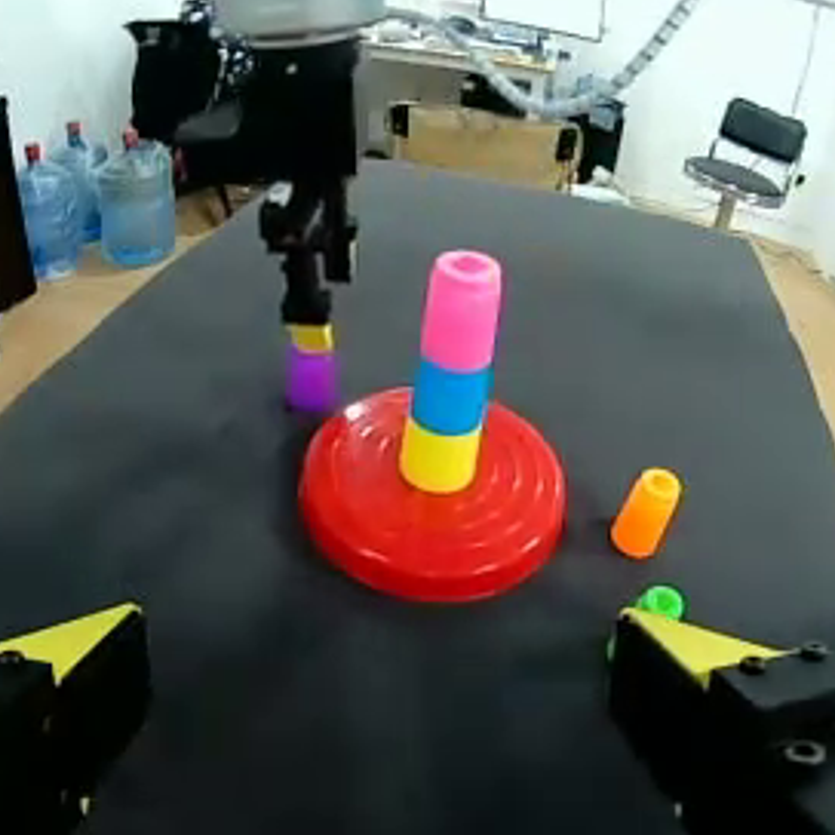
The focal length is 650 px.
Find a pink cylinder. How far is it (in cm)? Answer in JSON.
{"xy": [465, 283], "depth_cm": 32.0}
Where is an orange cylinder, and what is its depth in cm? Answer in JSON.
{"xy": [643, 520], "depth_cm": 37.0}
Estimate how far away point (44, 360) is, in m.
1.614
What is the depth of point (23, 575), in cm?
33.6
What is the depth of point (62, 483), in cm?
40.1
